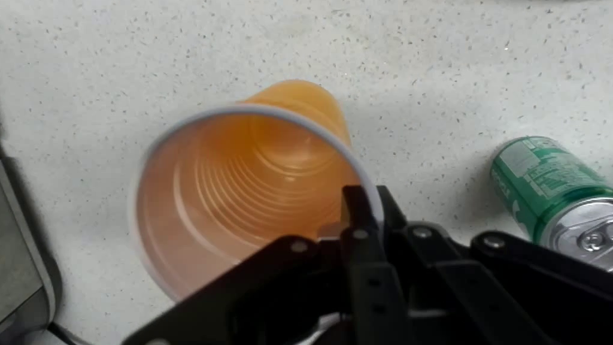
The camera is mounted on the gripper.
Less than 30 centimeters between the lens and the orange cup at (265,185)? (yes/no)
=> yes
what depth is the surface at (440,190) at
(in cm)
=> roughly 36.2 centimeters
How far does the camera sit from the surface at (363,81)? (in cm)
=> roughly 33.2 centimeters
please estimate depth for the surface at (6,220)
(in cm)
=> roughly 37.2 centimeters
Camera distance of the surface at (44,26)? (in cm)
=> roughly 34.1 centimeters
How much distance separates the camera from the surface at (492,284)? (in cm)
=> roughly 9.8 centimeters
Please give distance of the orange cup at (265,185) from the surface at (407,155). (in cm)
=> roughly 16.9 centimeters
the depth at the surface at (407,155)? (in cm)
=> roughly 35.3 centimeters
